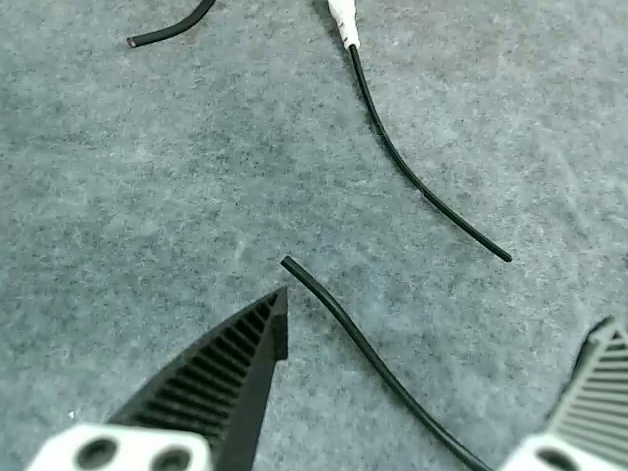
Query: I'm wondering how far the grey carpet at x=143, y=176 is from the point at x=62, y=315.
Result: ~68 mm
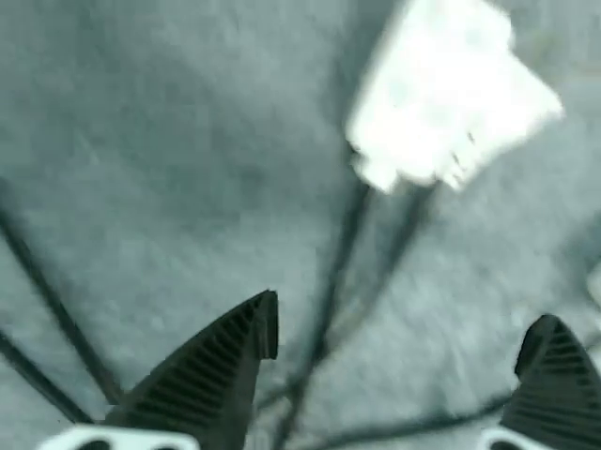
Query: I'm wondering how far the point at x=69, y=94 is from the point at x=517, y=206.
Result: ~155 mm
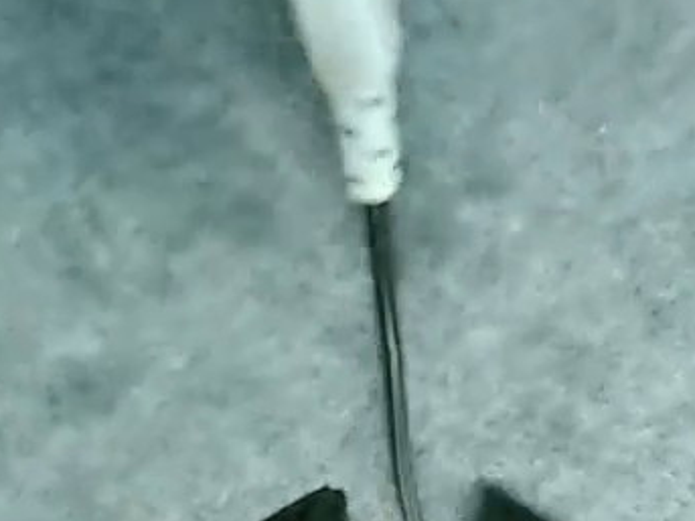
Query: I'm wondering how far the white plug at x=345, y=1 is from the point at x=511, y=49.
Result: ~25 mm
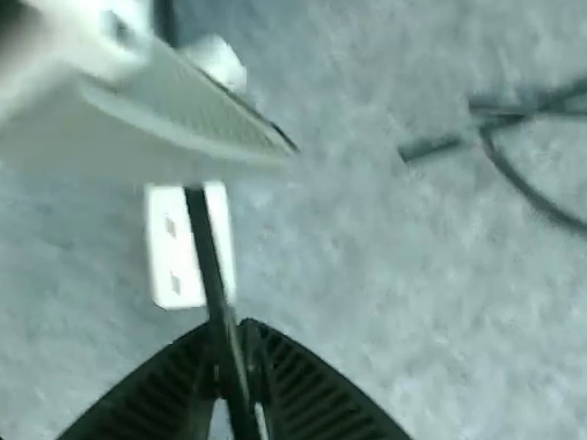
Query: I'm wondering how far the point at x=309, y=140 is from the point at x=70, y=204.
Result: ~97 mm
